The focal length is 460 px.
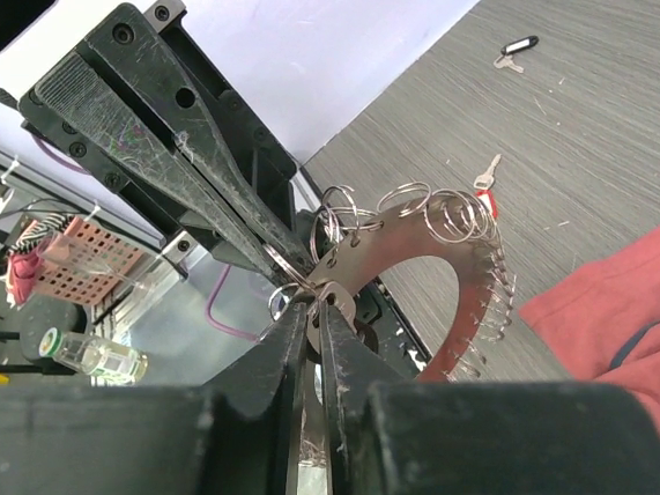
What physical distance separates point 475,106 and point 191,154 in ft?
1.838

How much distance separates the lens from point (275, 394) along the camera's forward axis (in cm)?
7.5

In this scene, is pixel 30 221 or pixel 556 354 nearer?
pixel 556 354

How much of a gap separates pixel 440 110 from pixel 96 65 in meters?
0.579

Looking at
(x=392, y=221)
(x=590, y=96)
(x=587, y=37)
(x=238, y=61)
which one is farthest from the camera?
(x=238, y=61)

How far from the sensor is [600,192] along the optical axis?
0.485 m

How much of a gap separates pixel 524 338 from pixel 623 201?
17.2 centimetres

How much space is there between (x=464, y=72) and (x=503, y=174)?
0.207 m

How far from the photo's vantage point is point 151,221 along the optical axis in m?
0.217

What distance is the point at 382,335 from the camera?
0.557m

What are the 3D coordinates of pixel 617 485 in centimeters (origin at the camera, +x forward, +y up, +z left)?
(3.0, -1.6, -1.9)

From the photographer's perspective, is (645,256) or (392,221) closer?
(392,221)

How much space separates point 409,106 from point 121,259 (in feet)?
2.116

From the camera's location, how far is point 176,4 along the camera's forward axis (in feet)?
0.613

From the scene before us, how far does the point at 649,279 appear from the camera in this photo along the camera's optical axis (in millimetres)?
409

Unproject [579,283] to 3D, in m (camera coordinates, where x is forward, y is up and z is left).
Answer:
(0.428, -0.034, -0.234)

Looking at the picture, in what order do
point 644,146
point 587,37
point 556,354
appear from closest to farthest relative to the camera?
point 556,354
point 644,146
point 587,37

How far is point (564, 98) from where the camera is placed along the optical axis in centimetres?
56.3

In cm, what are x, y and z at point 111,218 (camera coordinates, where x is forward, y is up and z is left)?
(77.2, 5.1, 37.7)

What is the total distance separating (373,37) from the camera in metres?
0.774

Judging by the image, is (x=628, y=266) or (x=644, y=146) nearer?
(x=628, y=266)

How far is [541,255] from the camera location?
490 millimetres

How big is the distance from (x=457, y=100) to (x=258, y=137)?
531 mm
